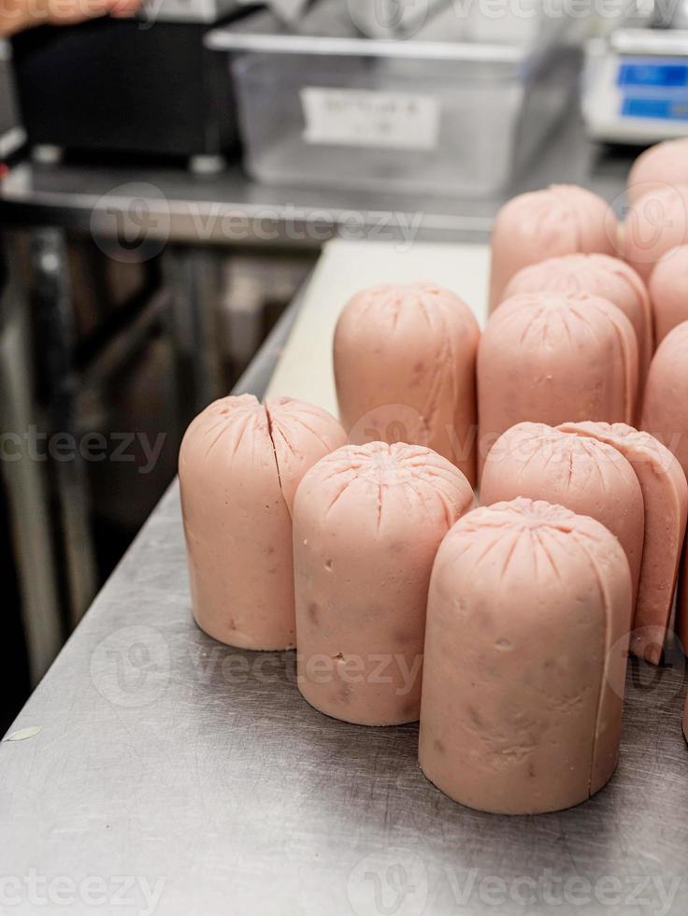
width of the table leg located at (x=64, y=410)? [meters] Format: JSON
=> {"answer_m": 0.03}
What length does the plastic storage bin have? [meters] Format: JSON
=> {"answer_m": 0.40}
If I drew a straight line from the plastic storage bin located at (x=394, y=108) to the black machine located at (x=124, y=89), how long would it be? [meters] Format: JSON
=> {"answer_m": 0.36}
